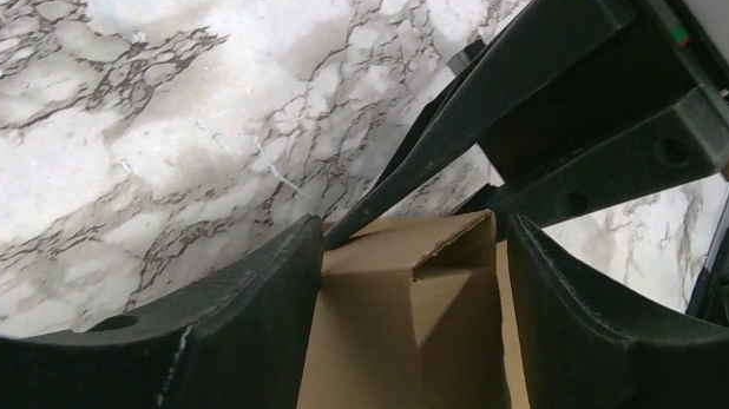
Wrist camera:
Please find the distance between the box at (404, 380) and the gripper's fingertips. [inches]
about 1.7 inches
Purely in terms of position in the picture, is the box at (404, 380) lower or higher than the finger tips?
lower
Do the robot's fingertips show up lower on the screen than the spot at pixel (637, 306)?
no
